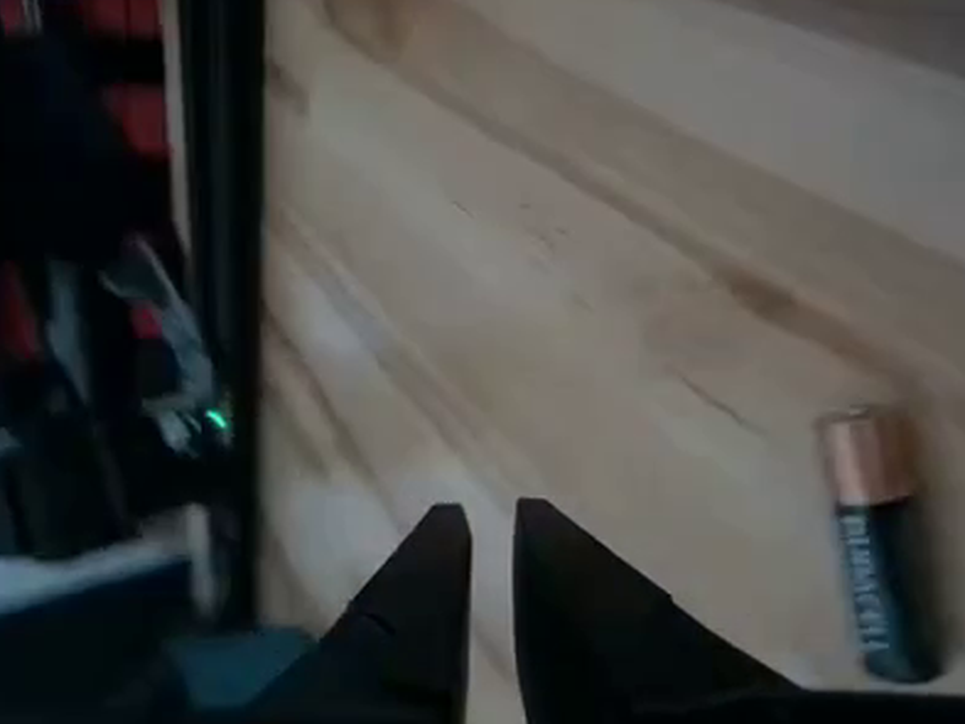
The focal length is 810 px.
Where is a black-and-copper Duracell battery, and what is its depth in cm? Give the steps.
Position in the image: (865, 435)
Edge pixels: (843, 552), (920, 538)
Span in pixels = sqrt((920 - 843)**2 + (552 - 538)**2) = 78 px
True span ~ 1.3 cm
Depth = focal length * true span / span in pixels = 810 * 1.3 / 78 = 13.5 cm
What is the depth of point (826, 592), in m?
0.162
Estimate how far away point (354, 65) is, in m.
0.305
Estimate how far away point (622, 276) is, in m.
0.197
